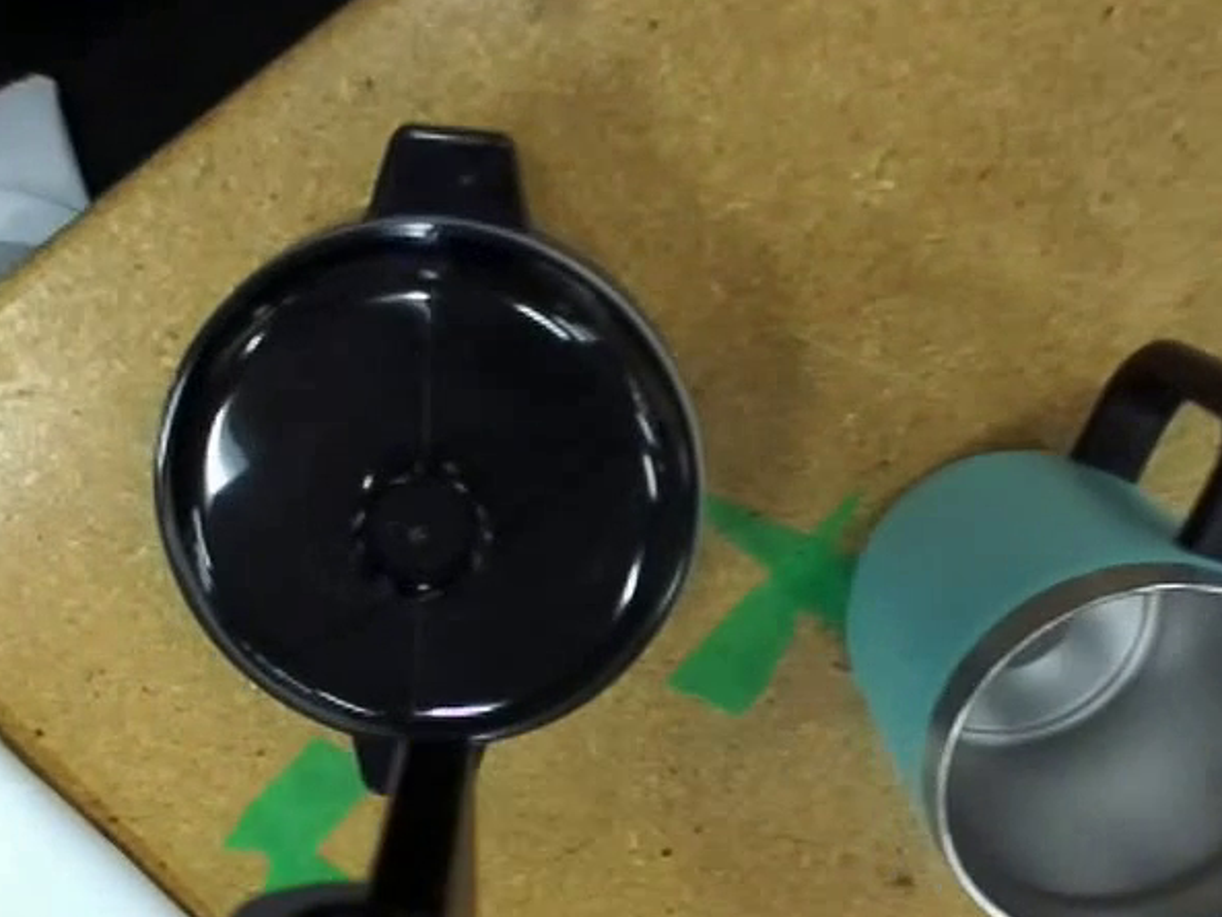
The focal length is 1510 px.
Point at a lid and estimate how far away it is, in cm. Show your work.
Position in the image: (423, 466)
Edge pixels: (159, 469), (697, 484)
Apparent size = √((697 - 159)² + (484 - 469)²) = 538 px
Physical size ≈ 11.5 cm
Distance from the camera = focal length × physical size / apparent size = 1510 × 11.5 / 538 = 32.3 cm
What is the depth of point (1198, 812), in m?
0.352
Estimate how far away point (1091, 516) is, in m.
0.341
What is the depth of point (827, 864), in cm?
45.7
